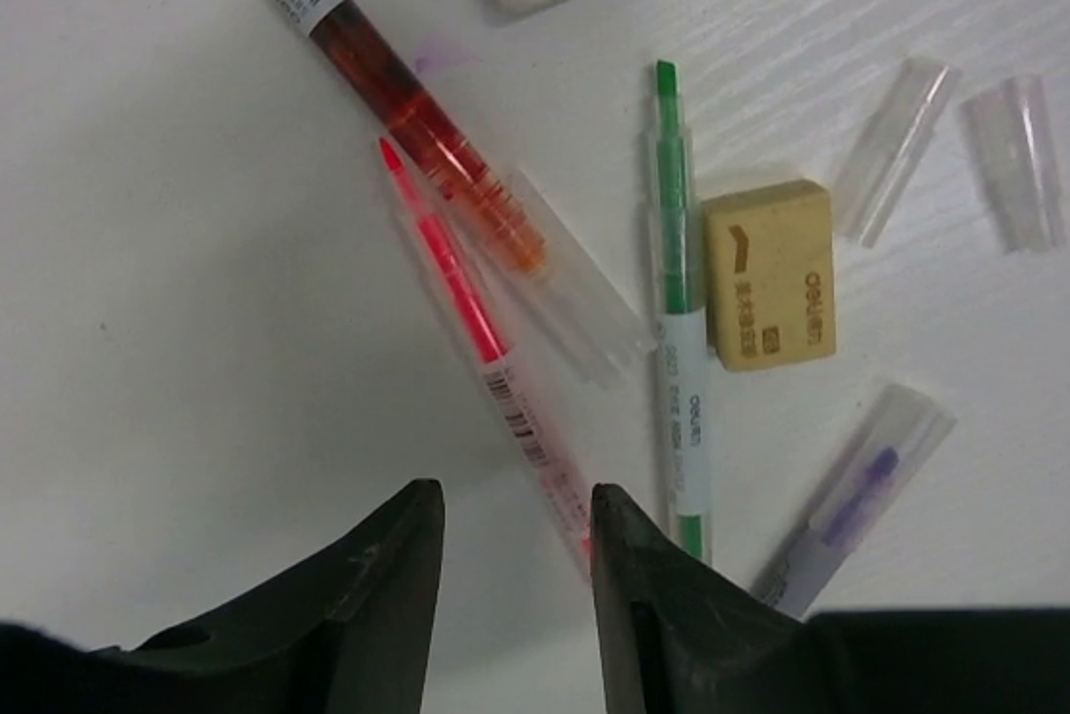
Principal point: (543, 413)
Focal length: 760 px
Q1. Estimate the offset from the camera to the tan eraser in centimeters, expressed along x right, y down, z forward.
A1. 4.1, -3.2, 13.7

